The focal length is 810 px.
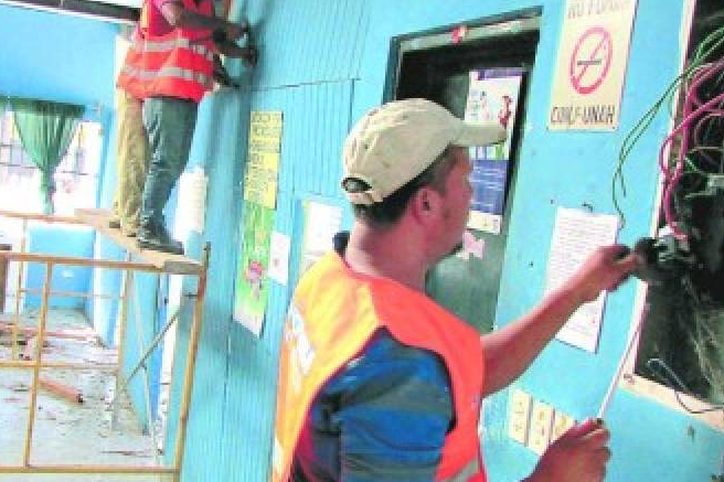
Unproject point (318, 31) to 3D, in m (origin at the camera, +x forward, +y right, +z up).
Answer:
(3.46, -0.19, 0.90)

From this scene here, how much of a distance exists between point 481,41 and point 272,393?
1.93 m

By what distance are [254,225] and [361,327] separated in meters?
2.90

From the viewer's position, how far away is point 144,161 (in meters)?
4.63

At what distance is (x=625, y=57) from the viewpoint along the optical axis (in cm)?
171

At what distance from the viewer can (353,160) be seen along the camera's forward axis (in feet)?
4.34

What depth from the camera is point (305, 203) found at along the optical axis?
3.38 metres

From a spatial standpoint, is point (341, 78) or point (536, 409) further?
point (341, 78)

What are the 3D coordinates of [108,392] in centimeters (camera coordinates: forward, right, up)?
(715, -228, -136)

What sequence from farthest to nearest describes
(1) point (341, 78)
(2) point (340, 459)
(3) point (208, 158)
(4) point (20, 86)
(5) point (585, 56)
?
(4) point (20, 86)
(3) point (208, 158)
(1) point (341, 78)
(5) point (585, 56)
(2) point (340, 459)

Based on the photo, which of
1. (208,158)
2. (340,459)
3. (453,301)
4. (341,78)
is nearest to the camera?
(340,459)

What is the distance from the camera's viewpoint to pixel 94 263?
369 cm

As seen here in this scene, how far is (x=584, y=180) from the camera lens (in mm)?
1800

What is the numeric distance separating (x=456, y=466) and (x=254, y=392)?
2.66 meters

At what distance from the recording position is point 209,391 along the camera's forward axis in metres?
4.58

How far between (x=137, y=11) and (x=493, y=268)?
7106 mm

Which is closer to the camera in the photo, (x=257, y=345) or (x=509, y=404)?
(x=509, y=404)

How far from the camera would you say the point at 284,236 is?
11.7ft

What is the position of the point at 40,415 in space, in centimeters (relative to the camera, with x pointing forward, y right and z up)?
(625, -255, -138)

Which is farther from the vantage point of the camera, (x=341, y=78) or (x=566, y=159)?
(x=341, y=78)

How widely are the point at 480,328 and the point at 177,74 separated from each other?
2363 millimetres

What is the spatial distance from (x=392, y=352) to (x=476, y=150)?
135 cm

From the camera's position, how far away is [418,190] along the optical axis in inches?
51.6
